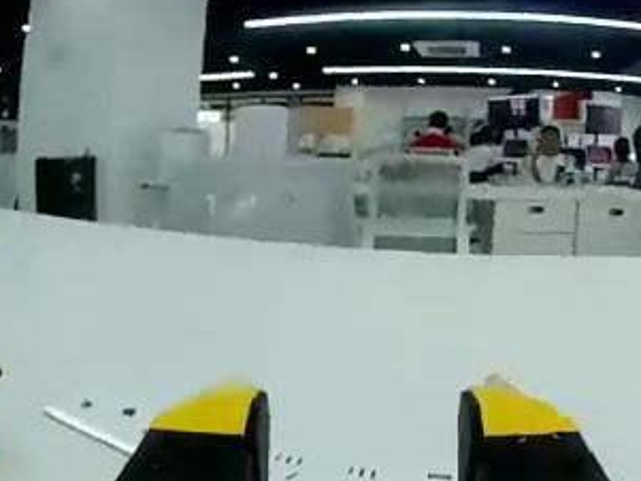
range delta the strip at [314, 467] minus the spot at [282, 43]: -456cm
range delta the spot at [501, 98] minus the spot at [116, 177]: 187cm
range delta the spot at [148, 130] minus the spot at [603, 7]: -102cm
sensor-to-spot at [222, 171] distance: 105cm
